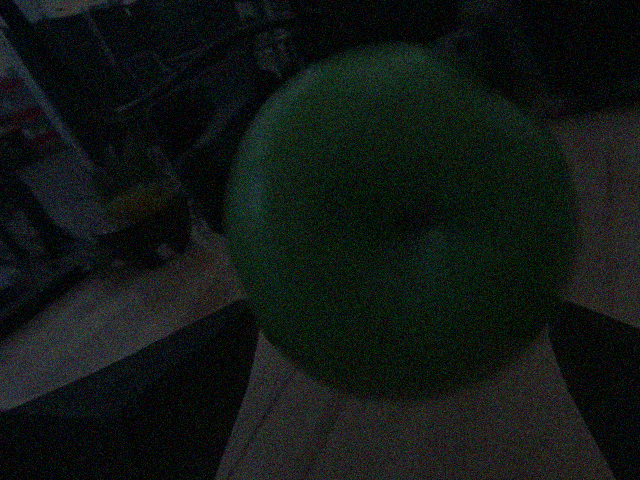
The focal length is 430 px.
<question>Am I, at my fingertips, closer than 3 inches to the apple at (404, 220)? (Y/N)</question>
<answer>Y</answer>
